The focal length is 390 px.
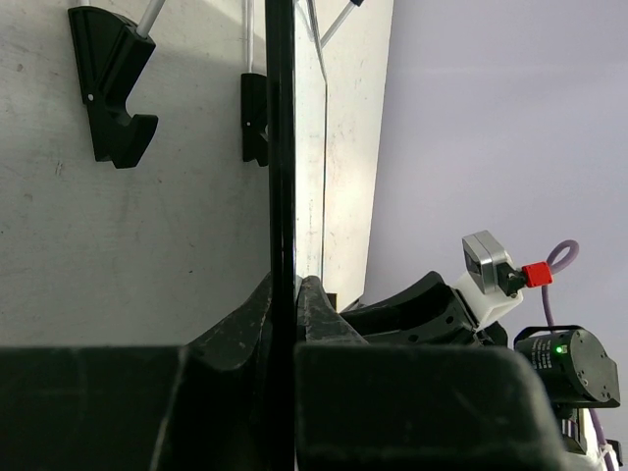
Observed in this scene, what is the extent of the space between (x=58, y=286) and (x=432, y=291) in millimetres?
290

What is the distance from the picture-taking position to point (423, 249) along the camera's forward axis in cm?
80.2

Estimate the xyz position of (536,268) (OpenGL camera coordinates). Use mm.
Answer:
(181, -23, -301)

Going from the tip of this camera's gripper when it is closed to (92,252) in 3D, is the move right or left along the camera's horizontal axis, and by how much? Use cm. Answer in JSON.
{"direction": "left", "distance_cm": 11.1}

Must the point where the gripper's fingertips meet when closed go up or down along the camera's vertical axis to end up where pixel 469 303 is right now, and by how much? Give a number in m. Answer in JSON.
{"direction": "down", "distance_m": 0.040}

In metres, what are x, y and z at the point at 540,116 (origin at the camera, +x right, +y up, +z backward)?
(0.425, 0.224, -0.695)

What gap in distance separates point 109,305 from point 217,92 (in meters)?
0.168

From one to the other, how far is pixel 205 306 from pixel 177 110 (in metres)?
0.150

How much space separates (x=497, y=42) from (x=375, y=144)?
29.2 cm

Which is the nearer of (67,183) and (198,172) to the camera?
(67,183)

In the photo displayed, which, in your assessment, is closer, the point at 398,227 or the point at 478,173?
the point at 478,173

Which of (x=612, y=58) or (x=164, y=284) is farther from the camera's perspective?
(x=612, y=58)

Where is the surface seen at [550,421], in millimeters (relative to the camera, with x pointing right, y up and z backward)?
(20, -15, -31)

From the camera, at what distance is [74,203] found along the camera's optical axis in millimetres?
194

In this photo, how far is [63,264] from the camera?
0.633 ft

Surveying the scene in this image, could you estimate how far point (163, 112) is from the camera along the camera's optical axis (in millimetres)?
241

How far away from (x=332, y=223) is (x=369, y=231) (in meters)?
0.235

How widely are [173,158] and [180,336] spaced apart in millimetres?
129

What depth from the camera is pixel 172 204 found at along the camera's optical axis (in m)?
0.259

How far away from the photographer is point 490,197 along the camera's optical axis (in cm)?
74.1

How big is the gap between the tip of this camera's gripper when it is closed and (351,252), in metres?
0.537

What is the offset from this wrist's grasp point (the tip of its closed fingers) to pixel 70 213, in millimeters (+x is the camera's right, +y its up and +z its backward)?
(-114, 30, -44)

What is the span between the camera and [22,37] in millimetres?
163

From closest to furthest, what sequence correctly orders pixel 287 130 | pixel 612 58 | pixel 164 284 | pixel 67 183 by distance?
pixel 287 130 < pixel 67 183 < pixel 164 284 < pixel 612 58

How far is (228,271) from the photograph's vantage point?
0.332m

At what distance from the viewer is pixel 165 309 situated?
0.266 m

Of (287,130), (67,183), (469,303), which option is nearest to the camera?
(287,130)
